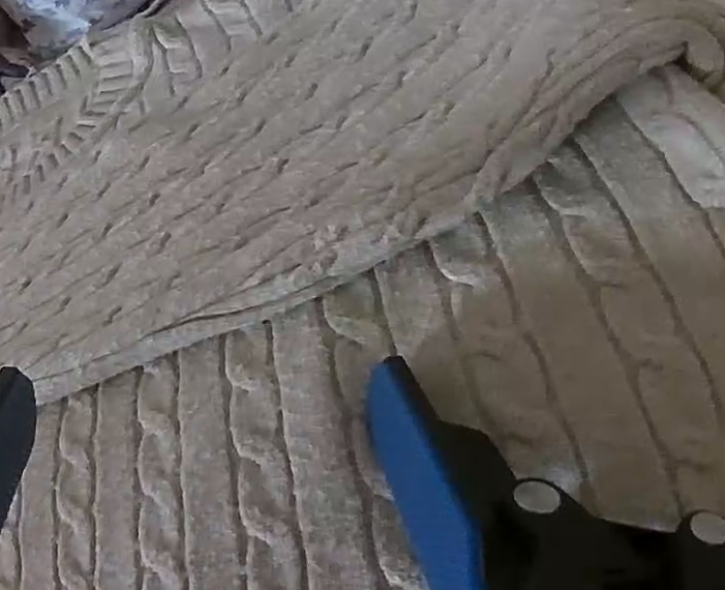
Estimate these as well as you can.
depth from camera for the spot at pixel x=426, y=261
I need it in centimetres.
13.9 centimetres
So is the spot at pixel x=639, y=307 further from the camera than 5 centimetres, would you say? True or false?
true
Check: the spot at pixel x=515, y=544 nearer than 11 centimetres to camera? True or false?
true
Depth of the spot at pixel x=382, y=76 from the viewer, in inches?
6.6 inches
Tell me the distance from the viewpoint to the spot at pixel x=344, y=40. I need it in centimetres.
18.6 centimetres
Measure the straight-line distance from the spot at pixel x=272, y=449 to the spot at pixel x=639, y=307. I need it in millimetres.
79 millimetres
